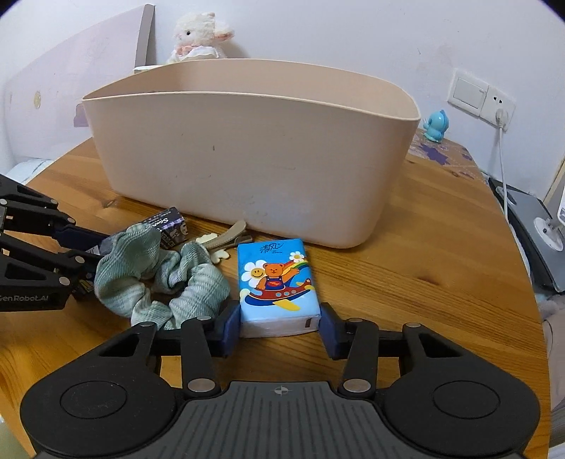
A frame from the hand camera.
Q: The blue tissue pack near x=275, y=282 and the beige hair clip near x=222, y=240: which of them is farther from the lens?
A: the beige hair clip
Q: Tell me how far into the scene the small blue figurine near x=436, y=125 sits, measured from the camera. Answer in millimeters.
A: about 425 millimeters
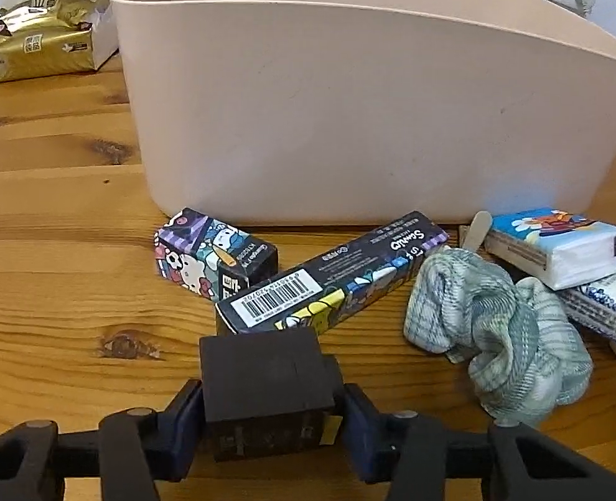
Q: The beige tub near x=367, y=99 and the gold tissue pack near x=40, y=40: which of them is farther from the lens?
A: the gold tissue pack
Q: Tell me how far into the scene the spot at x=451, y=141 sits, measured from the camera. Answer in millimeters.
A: about 201 millimeters
